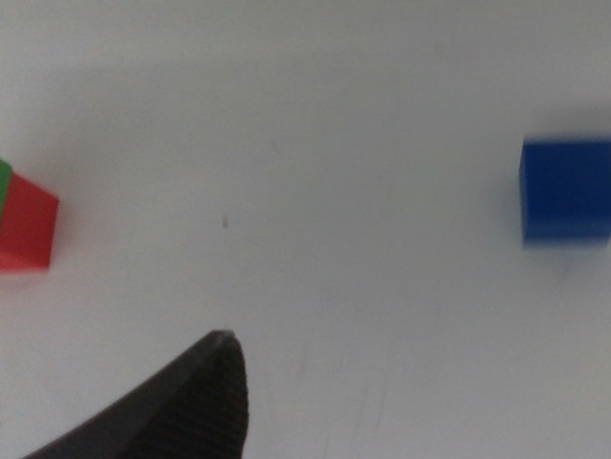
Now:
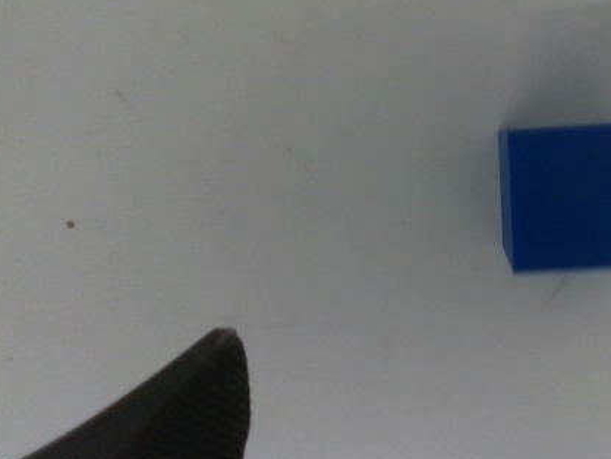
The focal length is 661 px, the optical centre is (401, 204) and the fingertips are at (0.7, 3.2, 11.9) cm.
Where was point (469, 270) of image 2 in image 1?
[499, 264]
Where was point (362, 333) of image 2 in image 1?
[420, 306]
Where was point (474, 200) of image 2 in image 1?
[504, 217]
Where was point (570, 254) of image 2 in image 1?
[565, 217]
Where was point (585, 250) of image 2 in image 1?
[575, 214]
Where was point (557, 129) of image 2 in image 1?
[554, 143]
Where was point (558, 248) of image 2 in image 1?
[557, 213]
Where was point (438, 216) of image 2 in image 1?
[478, 226]
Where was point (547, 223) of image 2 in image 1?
[549, 198]
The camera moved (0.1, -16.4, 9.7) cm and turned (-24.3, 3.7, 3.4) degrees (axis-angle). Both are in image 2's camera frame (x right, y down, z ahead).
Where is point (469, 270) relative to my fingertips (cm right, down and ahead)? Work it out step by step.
Same point in image 1: (499, 264)
Lens distortion: small
Corrected for the turn = (499, 264) rotated by (24.3, -3.7, -3.4) degrees = (454, -29)
Shift in y = -29 − 270 = -299 px
Pixels from centre = -29 − 204 = -233 px
Depth = (focal length × move down − pixels from centre × move ahead) / shift = (661 × (-16.4) − (-233) × 9.7) / (-299) = (-10840.4 − (-2260.1)) / (-299) = -8580.3 / (-299) = 28.7 cm
Right of the camera = (x − centre x) × depth / focal length = (469 − 401) × 28.7 / 661 = 3.0 cm
Down from the camera = (y − centre y) × depth / focal length = (270 − 204) × 28.7 / 661 = 2.9 cm
Offset = (right, down, depth) − fingertips = (3.0, 2.9, 28.7) − (0.7, 3.2, 11.9) = (2.3, -0.3, 16.8) cm
Would closing now pinch that exact spot? no
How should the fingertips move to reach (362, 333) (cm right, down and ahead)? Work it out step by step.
Same point in image 1: (420, 306)
Lens distortion: small
Corrected for the turn = (420, 306) rotated by (24.3, -3.7, -3.4) degrees = (374, 20)
Shift in y = 20 − 333 = -313 px
Pixels from centre = 20 − 204 = -184 px
Depth = (focal length × move down − pixels from centre × move ahead) / shift = (661 × (-16.4) − (-184) × 9.7) / (-313) = (-10840.4 − (-1784.8)) / (-313) = -9055.6 / (-313) = 28.9 cm
Right of the camera = (x − centre x) × depth / focal length = (362 − 401) × 28.9 / 661 = -1.7 cm
Down from the camera = (y − centre y) × depth / focal length = (333 − 204) × 28.9 / 661 = 5.6 cm
Offset = (right, down, depth) − fingertips = (-1.7, 5.6, 28.9) − (0.7, 3.2, 11.9) = (-2.4, 2.4, 17.0) cm
Would closing now pinch that exact spot? no
